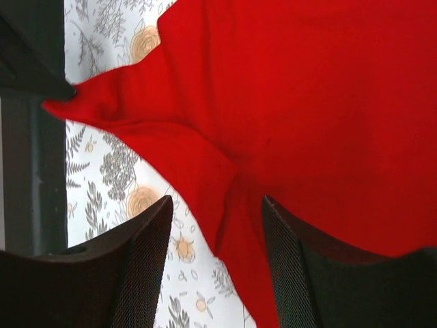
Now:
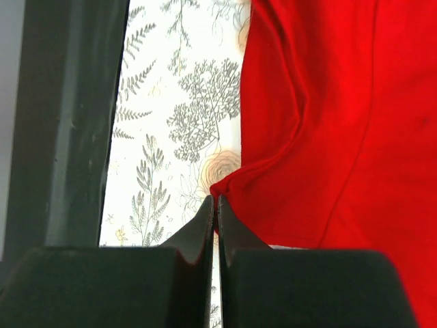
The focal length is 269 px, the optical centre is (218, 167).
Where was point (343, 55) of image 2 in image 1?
[200, 101]
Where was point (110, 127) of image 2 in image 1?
[65, 179]
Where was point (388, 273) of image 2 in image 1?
on the gripper
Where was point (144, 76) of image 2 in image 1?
[81, 136]
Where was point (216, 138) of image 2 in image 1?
[134, 178]
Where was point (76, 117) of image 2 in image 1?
[42, 175]
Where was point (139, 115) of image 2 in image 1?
[82, 167]
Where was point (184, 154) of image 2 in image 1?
[114, 194]
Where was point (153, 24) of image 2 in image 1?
hidden
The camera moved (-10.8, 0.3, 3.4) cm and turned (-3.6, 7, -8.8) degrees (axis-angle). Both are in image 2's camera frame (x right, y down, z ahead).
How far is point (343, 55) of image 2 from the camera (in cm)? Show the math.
In image 1: (200, 101)
Lens distortion: small
Without the rotation = (200, 101) rotated by (3.6, -7, 8.8) degrees = (178, 77)
Disparity in x = 178 − 343 = -165 px
Pixels from centre = 178 − 218 = -40 px
Depth = (focal length × move right − pixels from centre × move ahead) ÷ disparity = (269 × (-10.8) − (-40) × 3.4) ÷ (-165) = (-2905.2 − (-136)) ÷ (-165) = -2769.2 ÷ (-165) = 16.8 cm
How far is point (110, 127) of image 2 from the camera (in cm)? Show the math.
In image 1: (65, 179)
Lens distortion: small
Without the rotation = (65, 179) rotated by (3.6, -7, 8.8) degrees = (19, 134)
Disparity in x = 19 − 110 = -91 px
Pixels from centre = 19 − 218 = -199 px
Depth = (focal length × move right − pixels from centre × move ahead) ÷ disparity = (269 × (-10.8) − (-199) × 3.4) ÷ (-91) = (-2905.2 − (-676.6)) ÷ (-91) = -2228.6 ÷ (-91) = 24.5 cm
